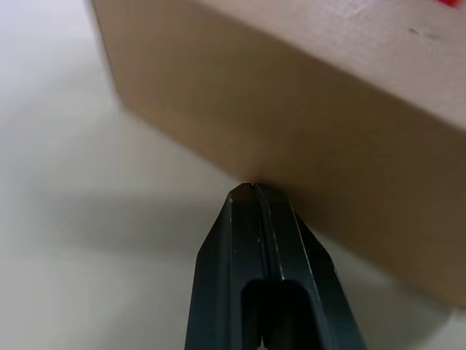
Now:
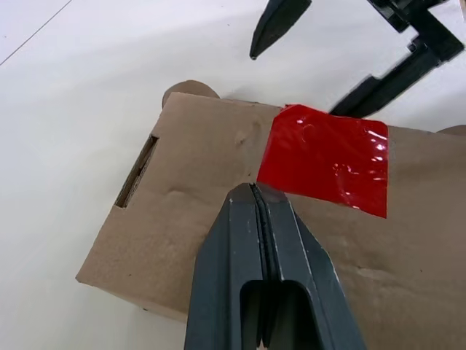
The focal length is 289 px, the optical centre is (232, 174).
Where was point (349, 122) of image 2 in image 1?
moved
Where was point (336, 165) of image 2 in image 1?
moved
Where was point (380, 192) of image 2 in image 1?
moved
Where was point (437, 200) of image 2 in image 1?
out of view
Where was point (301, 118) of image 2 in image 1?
moved
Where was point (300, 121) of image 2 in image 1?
moved
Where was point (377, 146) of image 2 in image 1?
out of view
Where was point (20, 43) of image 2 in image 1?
out of view
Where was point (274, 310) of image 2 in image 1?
on the gripper
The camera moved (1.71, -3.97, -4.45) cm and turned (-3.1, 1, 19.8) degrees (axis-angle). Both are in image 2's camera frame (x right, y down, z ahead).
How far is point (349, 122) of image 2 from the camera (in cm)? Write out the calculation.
In image 1: it moved, so can't triangulate
Depth ~ 11.7 cm
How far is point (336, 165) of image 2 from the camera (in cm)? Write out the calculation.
In image 1: it moved, so can't triangulate
Depth ~ 11.0 cm
